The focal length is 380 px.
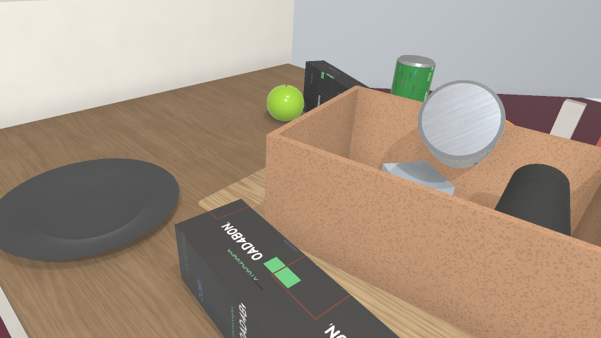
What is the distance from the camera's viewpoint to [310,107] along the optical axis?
71.0 centimetres

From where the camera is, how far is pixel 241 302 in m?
0.26

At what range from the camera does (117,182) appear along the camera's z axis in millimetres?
485

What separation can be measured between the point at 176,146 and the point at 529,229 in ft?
1.58

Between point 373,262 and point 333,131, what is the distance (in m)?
0.18

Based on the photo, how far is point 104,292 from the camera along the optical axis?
1.124 ft

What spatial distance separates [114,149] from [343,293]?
44.0 centimetres

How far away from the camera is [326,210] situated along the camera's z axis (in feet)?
1.19

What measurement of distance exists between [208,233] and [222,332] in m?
0.08

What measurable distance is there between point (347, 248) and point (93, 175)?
340 millimetres

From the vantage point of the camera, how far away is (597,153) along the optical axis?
0.39 m

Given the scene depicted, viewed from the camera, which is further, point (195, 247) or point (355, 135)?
point (355, 135)

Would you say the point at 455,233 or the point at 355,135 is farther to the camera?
the point at 355,135

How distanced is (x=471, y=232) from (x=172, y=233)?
0.30 m

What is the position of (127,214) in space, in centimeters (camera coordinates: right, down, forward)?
(-19.6, 5.1, 43.2)

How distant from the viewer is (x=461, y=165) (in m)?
0.40

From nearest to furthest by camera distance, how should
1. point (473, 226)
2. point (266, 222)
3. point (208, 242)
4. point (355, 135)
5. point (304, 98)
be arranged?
point (473, 226) < point (208, 242) < point (266, 222) < point (355, 135) < point (304, 98)

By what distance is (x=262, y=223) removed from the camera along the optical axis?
33.6 cm

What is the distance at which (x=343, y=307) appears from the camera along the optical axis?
264 millimetres

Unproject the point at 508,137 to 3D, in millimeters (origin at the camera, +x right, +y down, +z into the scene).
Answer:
(234, -35, 429)

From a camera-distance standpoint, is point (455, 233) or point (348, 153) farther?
point (348, 153)

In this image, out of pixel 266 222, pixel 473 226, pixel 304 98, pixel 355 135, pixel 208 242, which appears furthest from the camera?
pixel 304 98

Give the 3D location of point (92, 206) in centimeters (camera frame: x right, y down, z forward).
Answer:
(-24.0, 4.4, 43.9)
